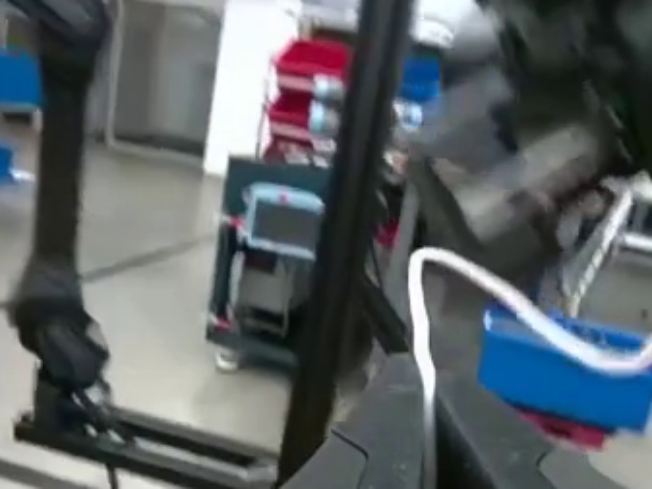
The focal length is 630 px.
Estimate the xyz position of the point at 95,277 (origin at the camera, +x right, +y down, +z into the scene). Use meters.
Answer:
(-1.235, 0.182, 3.449)

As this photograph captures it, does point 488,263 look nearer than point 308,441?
Yes

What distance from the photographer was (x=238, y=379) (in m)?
2.491

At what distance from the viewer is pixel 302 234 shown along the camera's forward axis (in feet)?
7.651

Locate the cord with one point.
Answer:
[418, 321]

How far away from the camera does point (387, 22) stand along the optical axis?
0.460m

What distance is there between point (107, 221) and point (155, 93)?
6.194 ft

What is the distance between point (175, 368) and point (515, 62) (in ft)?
8.035

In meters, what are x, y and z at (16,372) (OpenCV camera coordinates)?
(-1.106, 0.461, 2.286)

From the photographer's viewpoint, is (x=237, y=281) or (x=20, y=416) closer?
(x=20, y=416)

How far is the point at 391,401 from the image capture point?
0.272 feet

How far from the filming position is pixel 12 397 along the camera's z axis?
211.6 centimetres

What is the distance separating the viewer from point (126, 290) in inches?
130.59

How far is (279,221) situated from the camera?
2339 millimetres

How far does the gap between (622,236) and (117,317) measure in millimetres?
3498

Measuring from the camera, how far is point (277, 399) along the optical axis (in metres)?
2.372

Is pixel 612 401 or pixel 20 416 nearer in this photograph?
pixel 20 416

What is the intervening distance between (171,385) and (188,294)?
3.553ft
